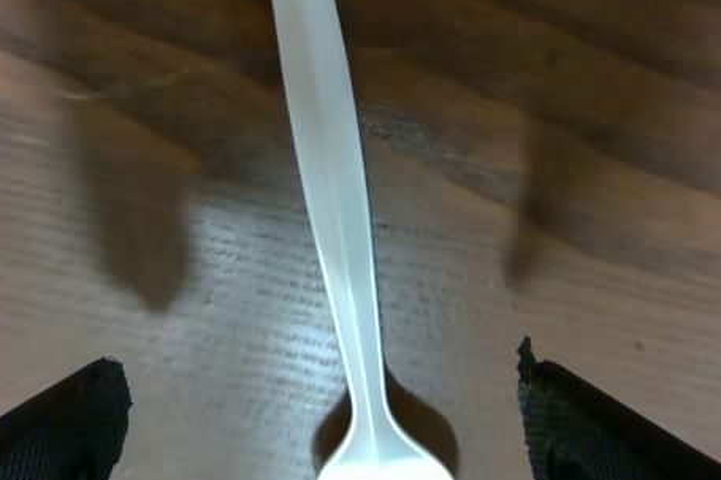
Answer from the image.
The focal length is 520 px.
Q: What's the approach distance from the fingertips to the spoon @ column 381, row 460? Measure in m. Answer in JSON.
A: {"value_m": 0.017}
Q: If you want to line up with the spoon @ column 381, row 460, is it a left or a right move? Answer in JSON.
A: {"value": "right"}
